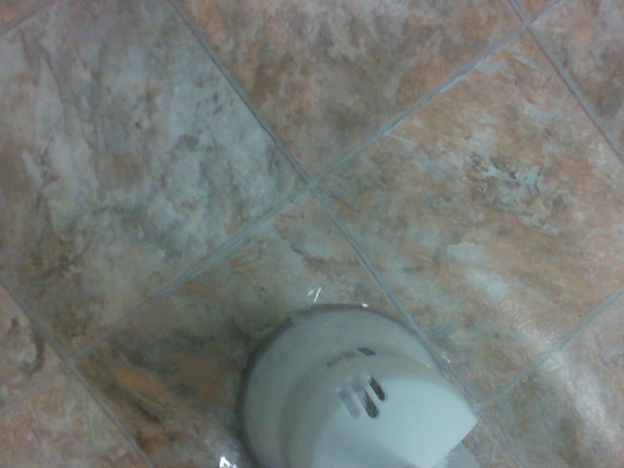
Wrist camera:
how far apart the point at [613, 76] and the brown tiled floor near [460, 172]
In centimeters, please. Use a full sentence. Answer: From the point at [613, 76] to the brown tiled floor near [460, 172] it is 13.7 cm.
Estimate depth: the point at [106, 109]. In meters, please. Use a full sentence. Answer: The estimated depth of the point at [106, 109] from the camera is 0.504 m.
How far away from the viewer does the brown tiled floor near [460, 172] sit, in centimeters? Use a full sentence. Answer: The brown tiled floor near [460, 172] appears at a camera distance of 52.7 cm.
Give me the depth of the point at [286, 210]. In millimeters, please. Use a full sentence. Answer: The distance from the camera to the point at [286, 210] is 514 mm.
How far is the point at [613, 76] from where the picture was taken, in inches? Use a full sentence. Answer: In camera coordinates, the point at [613, 76] has a depth of 21.4 in.
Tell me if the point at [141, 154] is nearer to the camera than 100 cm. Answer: yes
